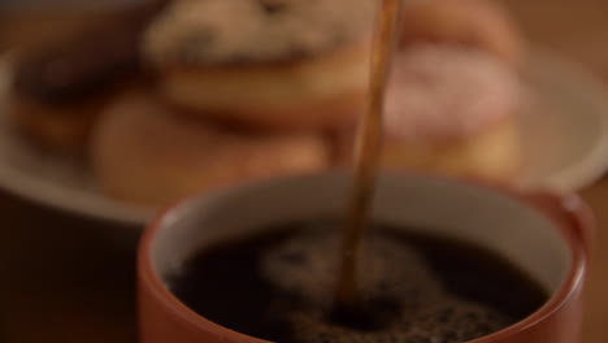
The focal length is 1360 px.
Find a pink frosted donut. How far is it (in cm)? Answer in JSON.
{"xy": [447, 92], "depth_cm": 49.4}
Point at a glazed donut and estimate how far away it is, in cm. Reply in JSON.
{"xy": [187, 153], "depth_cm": 46.7}
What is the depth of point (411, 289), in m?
0.350
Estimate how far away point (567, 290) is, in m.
0.318
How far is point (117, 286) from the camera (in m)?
0.431
